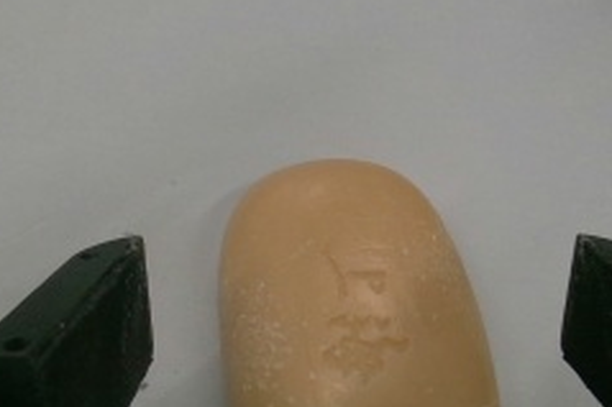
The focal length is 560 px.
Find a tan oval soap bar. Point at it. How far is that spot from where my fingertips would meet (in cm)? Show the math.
Where the fingertips would meet: pixel (350, 267), depth ≈ 11.2 cm
Tan oval soap bar: pixel (354, 344), depth ≈ 11.0 cm
Forward = object depth − fingertip depth = 11.0 − 11.2 = -0.2 cm
Right of the fingertips ≈ 0.1 cm
Down from the fingertips ≈ 1.5 cm
Distance = √(forward² + right² + down²) = √((-0.2)² + 0.1² + 1.5²) = 1.5 cm
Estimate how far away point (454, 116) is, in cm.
17.5
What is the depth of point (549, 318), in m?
0.140
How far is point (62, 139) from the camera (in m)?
0.166
